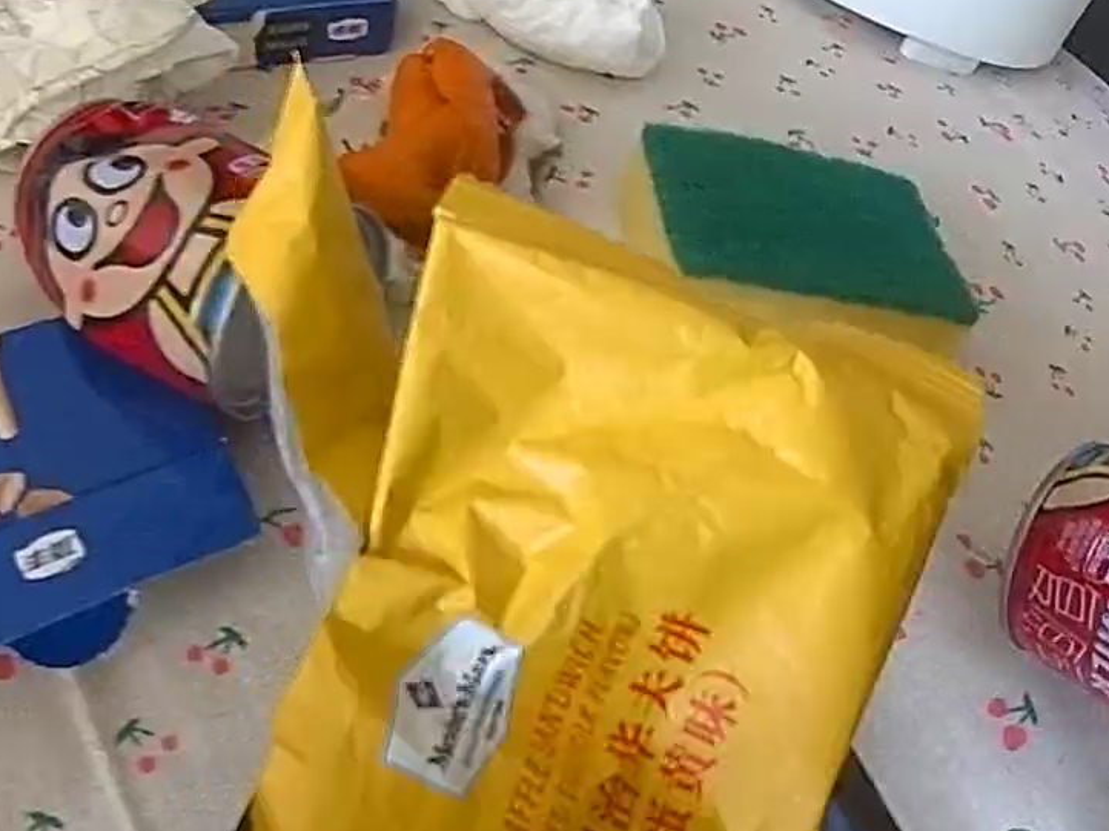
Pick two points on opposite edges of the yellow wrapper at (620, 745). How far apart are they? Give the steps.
Actual size ≈ 6.0 cm
Edges: (318, 634), (818, 818)
Size in pixels = √((818 - 318)² + (818 - 634)²) = 533 px
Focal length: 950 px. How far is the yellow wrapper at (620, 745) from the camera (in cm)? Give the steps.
Distance from the camera = focal length · actual size / size in pixels = 950 · 6.0 / 533 = 10.7 cm
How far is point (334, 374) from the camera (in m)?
0.117
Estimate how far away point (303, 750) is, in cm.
9.6
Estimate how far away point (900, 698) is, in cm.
21.0
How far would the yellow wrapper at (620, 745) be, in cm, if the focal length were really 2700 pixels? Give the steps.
Distance from the camera = focal length · actual size / size in pixels = 2700 · 6.0 / 533 = 30.4 cm
